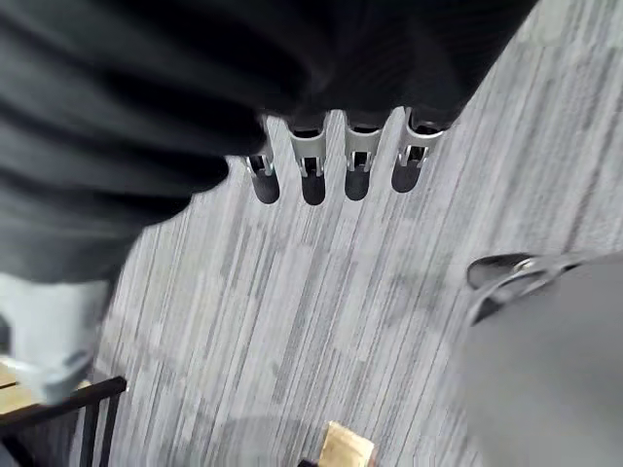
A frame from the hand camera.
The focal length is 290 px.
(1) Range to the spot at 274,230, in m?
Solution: 0.688 meters.
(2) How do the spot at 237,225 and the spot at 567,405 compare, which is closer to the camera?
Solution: The spot at 567,405.
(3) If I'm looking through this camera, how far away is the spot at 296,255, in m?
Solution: 0.665 meters.
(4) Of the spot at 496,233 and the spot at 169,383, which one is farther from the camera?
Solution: The spot at 169,383.
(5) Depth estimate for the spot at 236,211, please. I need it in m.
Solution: 0.735 meters.
